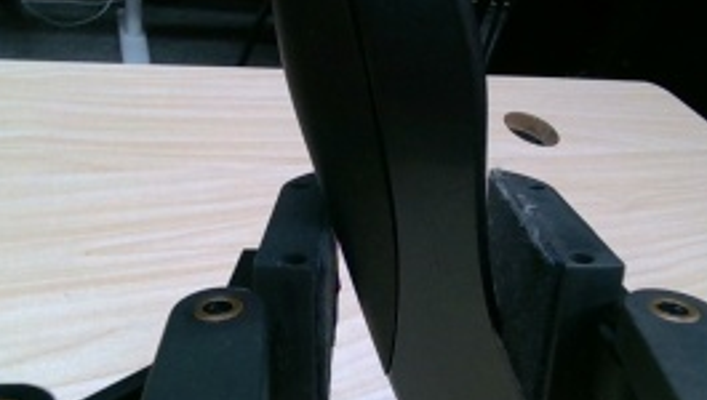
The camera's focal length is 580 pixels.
In this image, the depth of the point at (436,321) is roughly 89 mm.
Looking at the point at (129,156) and the point at (438,148), the one further back is the point at (129,156).
The point at (473,185) appears at a camera distance of 77 mm.
The estimated depth of the point at (700,273) from the camera is 390 mm.
Looking through the camera, the point at (126,318) is about 260 mm away.
From the point at (436,321) to the point at (129,156) it is 293 mm.
